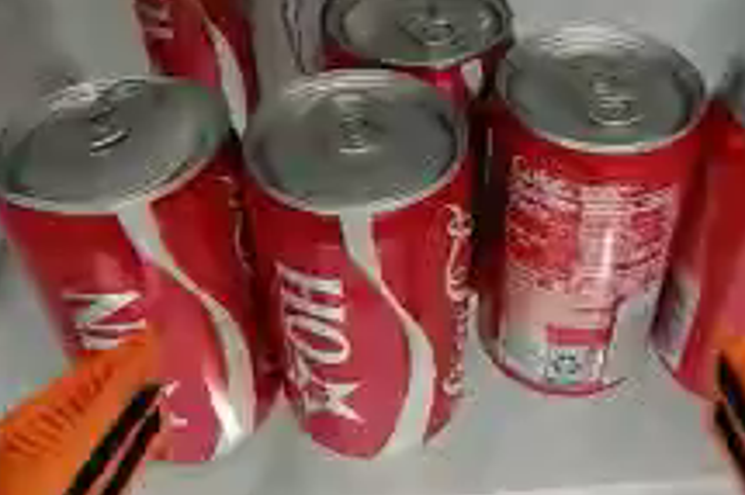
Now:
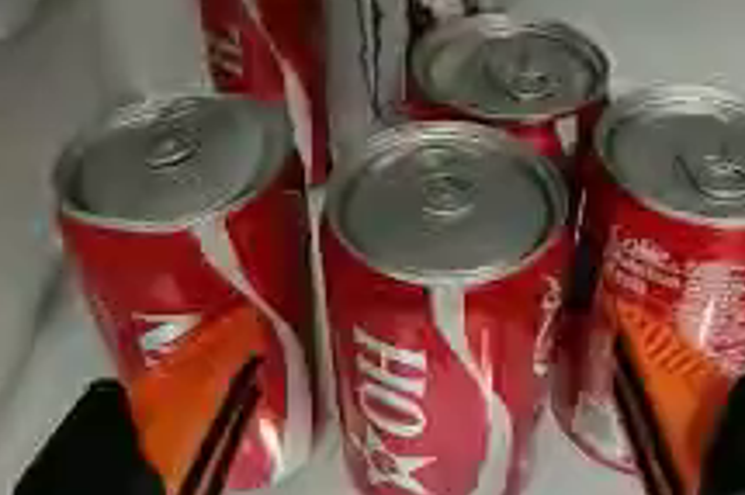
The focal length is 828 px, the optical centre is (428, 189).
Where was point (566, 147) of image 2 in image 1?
[471, 88]
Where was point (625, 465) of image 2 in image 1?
[546, 385]
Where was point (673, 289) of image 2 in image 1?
[572, 213]
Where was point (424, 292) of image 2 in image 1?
[336, 222]
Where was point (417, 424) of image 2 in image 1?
[342, 350]
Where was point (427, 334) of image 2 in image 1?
[342, 262]
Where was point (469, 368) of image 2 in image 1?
[385, 293]
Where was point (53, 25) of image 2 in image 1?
out of view
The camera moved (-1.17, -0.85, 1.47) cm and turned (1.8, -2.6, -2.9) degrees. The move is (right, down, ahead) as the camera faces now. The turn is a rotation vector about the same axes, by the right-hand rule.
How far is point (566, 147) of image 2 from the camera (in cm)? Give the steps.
Same point in image 1: (471, 88)
Lens distortion: small
Without the rotation = (471, 88) rotated by (-1.8, 2.6, 2.9) degrees = (513, 117)
Shift in x = 513 − 566 = -53 px
Pixels from centre = 513 − 428 = 85 px
Depth = (focal length × move right − pixels from centre × move ahead) / shift = (828 × (-1.17) − 85 × 1.47) / (-53) = (-968.76 − 124.95) / (-53) = -1093.71 / (-53) = 20.6 cm
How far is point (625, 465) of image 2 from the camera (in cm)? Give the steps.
Same point in image 1: (546, 385)
Lens distortion: small
Without the rotation = (546, 385) rotated by (-1.8, 2.6, 2.9) degrees = (575, 421)
Shift in x = 575 − 625 = -50 px
Pixels from centre = 575 − 428 = 147 px
Depth = (focal length × move right − pixels from centre × move ahead) / shift = (828 × (-1.17) − 147 × 1.47) / (-50) = (-968.76 − 216.09) / (-50) = -1184.85 / (-50) = 23.7 cm
